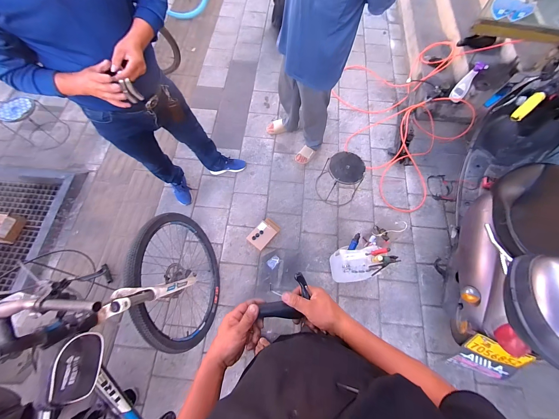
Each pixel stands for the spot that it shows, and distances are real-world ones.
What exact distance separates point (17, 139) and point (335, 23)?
2285 millimetres

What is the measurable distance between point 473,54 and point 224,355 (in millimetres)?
2517

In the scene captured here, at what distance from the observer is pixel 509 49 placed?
67.31 inches

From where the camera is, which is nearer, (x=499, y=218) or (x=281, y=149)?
(x=499, y=218)

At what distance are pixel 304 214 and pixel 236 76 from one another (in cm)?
140.1

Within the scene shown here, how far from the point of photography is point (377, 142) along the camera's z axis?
192.2 centimetres

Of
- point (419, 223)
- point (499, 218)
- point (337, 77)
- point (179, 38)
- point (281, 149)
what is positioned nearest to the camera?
point (499, 218)

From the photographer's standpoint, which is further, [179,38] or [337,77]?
[179,38]

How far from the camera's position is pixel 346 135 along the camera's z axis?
76.12 inches

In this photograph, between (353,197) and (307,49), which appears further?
(353,197)

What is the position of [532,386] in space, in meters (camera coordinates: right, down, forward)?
(1.468, 1.023, 1.415)

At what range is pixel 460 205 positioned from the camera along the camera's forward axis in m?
1.42

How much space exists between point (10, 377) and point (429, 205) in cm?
225.1

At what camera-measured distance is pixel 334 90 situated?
209.3 cm

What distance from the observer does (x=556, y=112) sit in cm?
116.8

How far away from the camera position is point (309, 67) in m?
1.15

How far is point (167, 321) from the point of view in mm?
1053

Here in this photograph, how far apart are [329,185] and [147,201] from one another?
127.0cm

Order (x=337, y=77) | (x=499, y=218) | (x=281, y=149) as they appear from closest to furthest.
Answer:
1. (x=499, y=218)
2. (x=337, y=77)
3. (x=281, y=149)

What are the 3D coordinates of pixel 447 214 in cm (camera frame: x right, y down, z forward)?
(114.0, 3.7, 166.0)

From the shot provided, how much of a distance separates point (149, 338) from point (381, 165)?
5.693 ft

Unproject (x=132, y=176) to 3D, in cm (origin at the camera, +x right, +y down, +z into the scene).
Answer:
(-105.0, -23.4, 174.8)

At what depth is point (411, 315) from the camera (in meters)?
1.43
